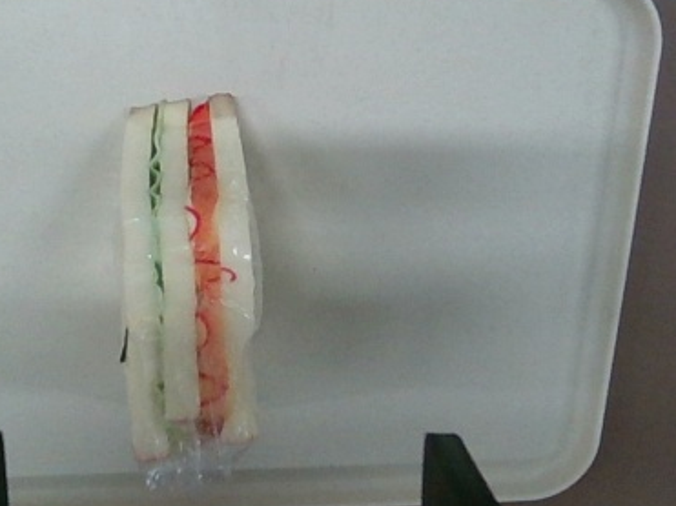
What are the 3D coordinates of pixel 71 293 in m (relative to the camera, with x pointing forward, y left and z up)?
(0.321, 0.124, -0.019)

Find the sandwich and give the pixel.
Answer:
(194, 288)

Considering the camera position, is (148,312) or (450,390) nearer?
(148,312)

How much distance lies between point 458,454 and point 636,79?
0.832 feet

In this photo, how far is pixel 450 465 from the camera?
13.4 centimetres

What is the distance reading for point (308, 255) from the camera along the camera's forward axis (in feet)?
1.097

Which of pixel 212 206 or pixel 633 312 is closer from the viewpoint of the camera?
pixel 212 206

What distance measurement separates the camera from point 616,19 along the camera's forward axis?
32.2 cm

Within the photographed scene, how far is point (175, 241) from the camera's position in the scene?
268 millimetres

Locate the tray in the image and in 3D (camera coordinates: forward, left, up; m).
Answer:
(450, 224), at (0.341, -0.053, 0.014)

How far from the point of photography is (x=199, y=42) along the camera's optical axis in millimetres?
295

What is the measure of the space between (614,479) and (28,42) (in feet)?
1.220

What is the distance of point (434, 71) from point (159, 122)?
4.86 inches

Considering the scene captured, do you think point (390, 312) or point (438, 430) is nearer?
point (390, 312)

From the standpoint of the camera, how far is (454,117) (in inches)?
12.76

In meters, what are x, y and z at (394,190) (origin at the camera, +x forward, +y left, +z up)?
(0.331, -0.026, 0.029)

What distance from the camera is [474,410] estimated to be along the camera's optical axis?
1.233 feet

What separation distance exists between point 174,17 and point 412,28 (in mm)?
104

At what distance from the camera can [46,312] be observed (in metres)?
0.322
